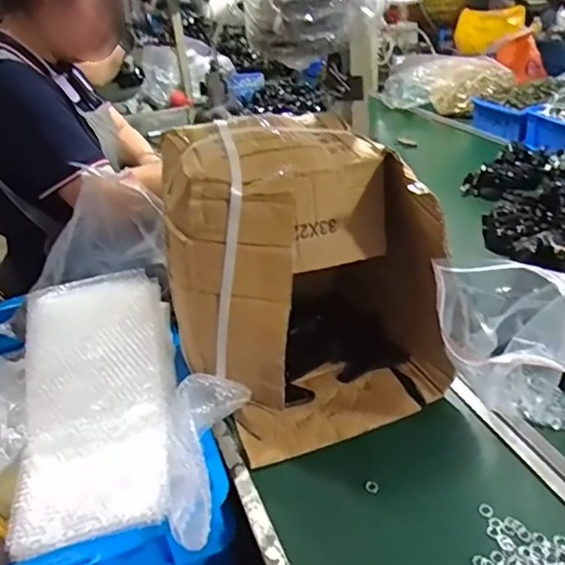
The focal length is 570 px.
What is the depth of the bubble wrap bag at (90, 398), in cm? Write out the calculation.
Opposite edges: (103, 276), (86, 540)
Actual size ≈ 29.0 cm
Apparent size = √((103 - 86)² + (540 - 276)²) = 265 px
Distance from the camera = focal length × actual size / apparent size = 570 × 29.0 / 265 = 62.4 cm
